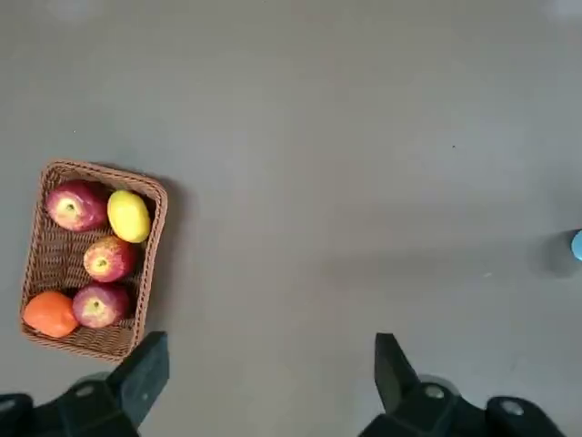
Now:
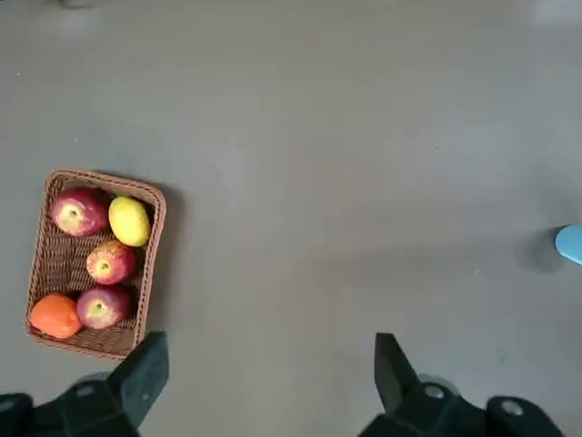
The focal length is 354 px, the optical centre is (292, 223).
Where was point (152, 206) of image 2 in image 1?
[153, 201]
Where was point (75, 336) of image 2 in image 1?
[71, 335]
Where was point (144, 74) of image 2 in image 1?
[146, 62]
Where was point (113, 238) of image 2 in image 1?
[111, 233]
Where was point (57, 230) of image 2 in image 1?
[53, 225]
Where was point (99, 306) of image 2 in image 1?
[96, 304]
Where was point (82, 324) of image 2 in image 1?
[78, 323]
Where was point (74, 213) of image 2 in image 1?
[71, 207]
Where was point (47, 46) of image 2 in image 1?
[45, 31]
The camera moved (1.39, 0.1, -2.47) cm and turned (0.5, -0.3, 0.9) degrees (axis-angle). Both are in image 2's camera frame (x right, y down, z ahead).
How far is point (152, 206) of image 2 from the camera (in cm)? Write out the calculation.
Same point in image 1: (153, 201)
Lens distortion: small
Corrected for the turn = (153, 201) rotated by (-0.5, 0.3, -0.9) degrees = (155, 206)
Parallax in x = 155 - 152 = 3 px, too small to triangulate
Depth by eye ≈ 60.9 cm
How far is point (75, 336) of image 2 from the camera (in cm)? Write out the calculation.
Same point in image 1: (71, 335)
Lens distortion: small
Corrected for the turn = (71, 335) rotated by (-0.5, 0.3, -0.9) degrees = (75, 341)
Parallax in y = 341 - 336 = 5 px, too small to triangulate
Depth by eye ≈ 62.1 cm
